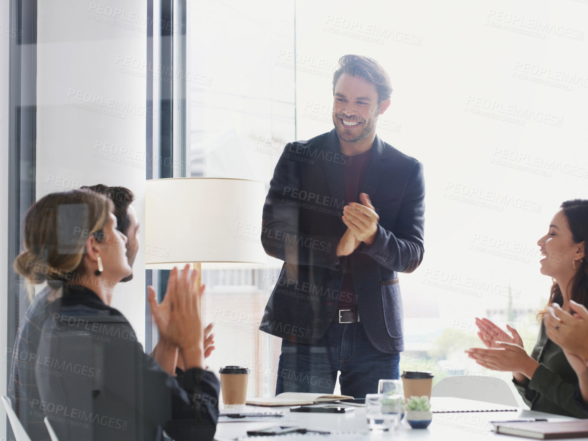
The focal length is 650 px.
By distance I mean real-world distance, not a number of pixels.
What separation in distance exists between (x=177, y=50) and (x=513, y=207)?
202cm

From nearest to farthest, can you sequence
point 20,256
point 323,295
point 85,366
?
1. point 85,366
2. point 20,256
3. point 323,295

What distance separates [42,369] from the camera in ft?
6.20

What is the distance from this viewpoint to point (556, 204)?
318 cm

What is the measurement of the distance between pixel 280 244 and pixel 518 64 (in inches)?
60.9

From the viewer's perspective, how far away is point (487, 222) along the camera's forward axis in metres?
3.33

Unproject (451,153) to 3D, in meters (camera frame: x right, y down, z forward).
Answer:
(0.84, -0.36, 3.44)

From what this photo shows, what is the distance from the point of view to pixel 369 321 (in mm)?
3141

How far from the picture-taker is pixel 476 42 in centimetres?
340

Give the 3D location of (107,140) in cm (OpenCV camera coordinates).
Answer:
(-86, -37, 305)

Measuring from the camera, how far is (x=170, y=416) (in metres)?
1.70

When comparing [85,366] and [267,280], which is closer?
[85,366]

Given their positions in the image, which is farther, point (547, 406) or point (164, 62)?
point (164, 62)

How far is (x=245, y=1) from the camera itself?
3.71m

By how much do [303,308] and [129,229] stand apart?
1334mm

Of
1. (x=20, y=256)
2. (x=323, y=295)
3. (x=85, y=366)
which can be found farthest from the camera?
(x=323, y=295)

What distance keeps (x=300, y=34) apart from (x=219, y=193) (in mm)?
1225

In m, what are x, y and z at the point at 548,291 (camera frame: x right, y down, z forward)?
(1.27, 0.35, 3.19)

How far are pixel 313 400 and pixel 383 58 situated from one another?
2018 mm

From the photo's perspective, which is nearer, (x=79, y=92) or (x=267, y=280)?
(x=79, y=92)

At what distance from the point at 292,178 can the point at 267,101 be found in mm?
528

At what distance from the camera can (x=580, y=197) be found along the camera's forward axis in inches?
123

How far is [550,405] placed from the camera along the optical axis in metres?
2.12
